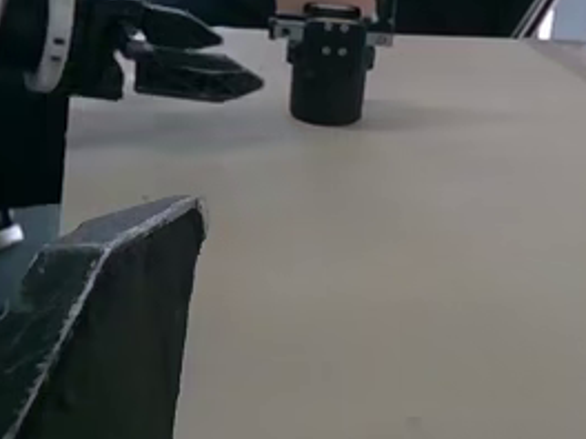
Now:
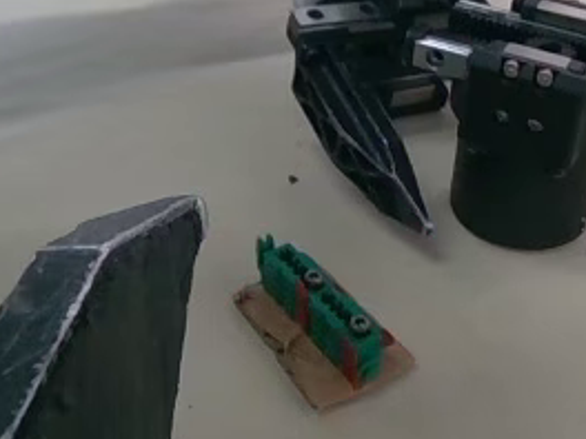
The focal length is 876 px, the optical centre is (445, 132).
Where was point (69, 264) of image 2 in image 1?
on the gripper
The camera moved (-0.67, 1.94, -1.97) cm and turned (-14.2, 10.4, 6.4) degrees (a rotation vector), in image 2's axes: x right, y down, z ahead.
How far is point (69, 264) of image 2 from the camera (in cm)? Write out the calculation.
In image 1: it moves with the camera, so can't triangulate
Depth by eye ≈ 7.4 cm
